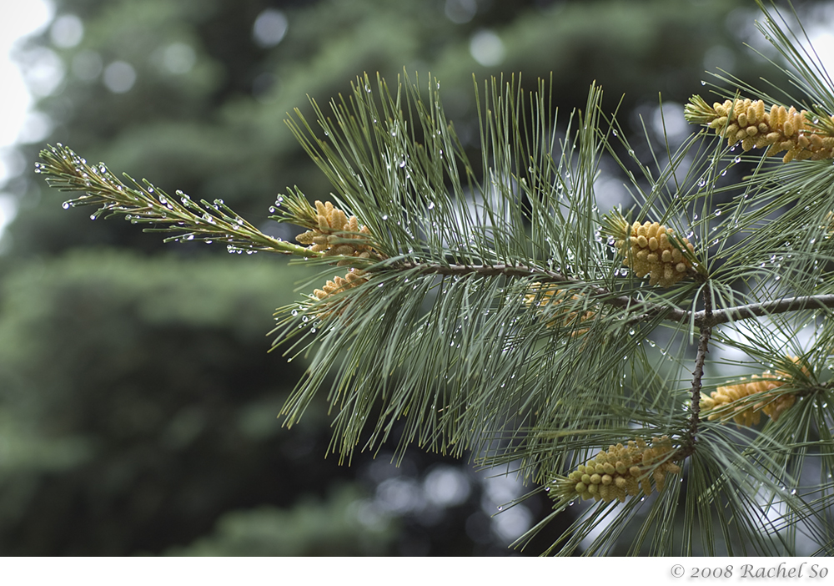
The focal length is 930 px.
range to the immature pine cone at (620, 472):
40.9 cm.
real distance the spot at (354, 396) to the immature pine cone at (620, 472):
12.8 cm.
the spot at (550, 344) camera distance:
45.3 cm.
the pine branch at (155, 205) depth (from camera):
40.1 cm.
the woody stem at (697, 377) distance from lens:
40.2 cm.
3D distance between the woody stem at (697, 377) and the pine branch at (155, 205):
24.4 cm.
